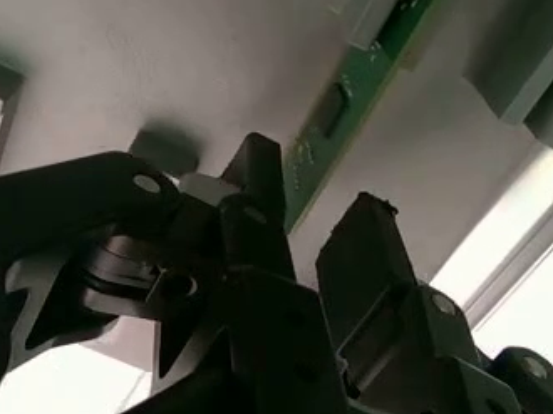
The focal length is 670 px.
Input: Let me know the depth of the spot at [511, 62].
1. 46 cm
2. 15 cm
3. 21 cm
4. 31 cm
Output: 2
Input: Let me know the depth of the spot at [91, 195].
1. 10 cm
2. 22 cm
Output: 1
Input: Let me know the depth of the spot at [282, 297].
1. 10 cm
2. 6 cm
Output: 1
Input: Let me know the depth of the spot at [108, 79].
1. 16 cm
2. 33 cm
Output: 1
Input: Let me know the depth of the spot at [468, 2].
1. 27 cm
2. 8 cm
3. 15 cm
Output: 3
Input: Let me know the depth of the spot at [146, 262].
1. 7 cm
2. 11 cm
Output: 2
